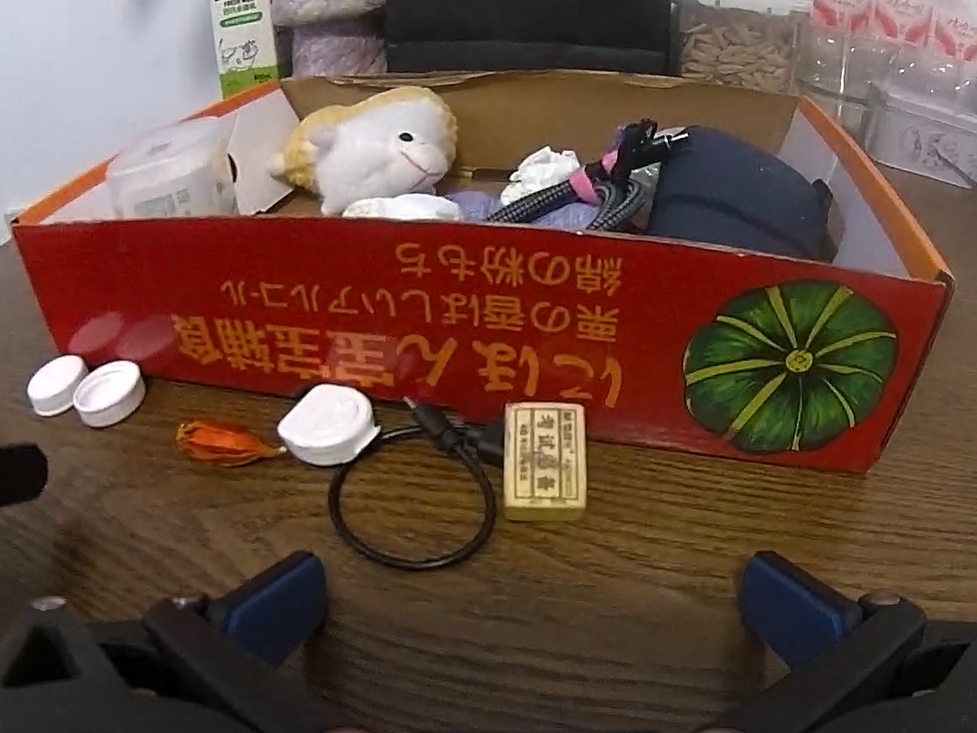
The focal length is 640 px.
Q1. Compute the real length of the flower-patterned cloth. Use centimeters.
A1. I can't answer that: there isn't a flower-patterned cloth in the photo.

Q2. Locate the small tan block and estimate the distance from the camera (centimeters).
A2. (544,461), 16.9 centimeters

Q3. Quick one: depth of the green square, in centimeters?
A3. I can't see the green square here.

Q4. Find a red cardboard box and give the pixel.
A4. (363,327)

